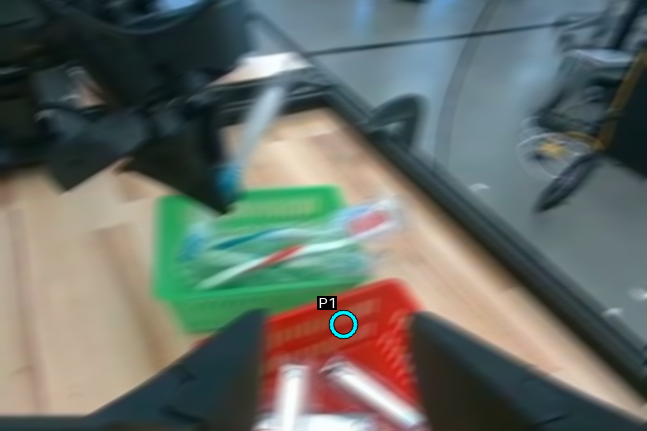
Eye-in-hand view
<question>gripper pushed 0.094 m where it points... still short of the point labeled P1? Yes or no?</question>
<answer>yes</answer>
